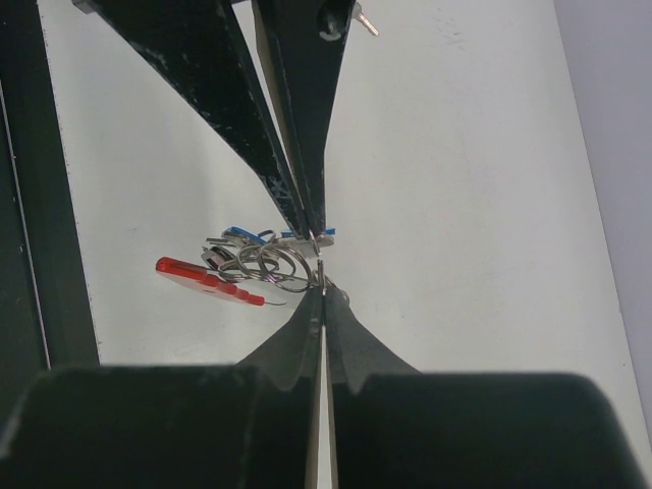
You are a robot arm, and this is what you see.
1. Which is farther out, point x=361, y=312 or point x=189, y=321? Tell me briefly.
Point x=361, y=312 is farther.
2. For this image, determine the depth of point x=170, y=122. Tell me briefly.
Close to 14.4 in.
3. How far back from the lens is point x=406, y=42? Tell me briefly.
Roughly 19.6 in from the viewpoint.
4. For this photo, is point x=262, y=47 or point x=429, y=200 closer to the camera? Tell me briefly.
Point x=262, y=47.
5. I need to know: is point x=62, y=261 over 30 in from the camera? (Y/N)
N.
